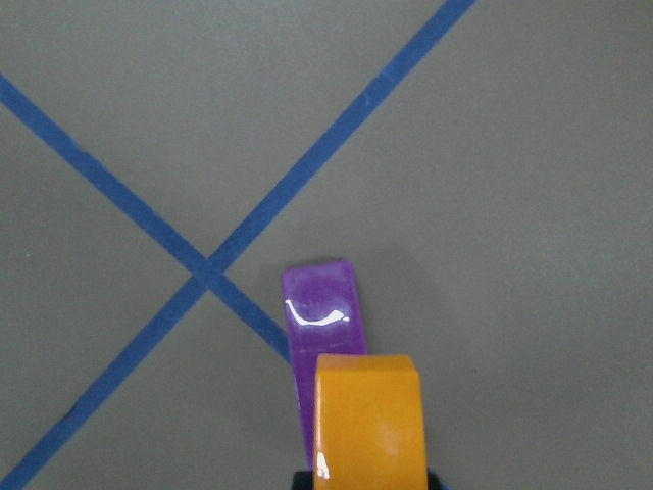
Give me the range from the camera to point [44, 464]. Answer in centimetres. 22.5
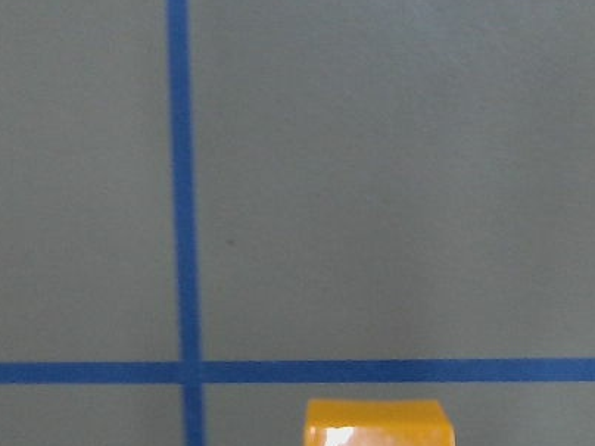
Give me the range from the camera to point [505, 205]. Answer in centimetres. 28.0
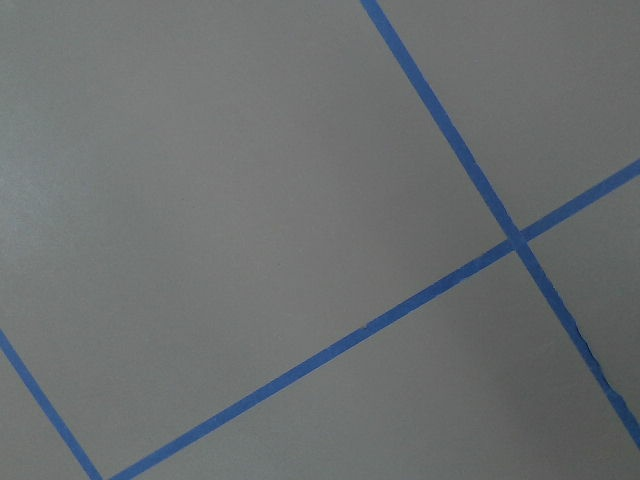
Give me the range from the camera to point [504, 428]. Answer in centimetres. 36.8
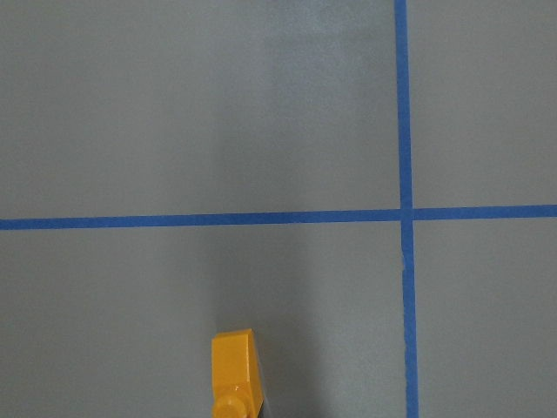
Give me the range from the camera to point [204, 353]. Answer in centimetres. 35.4
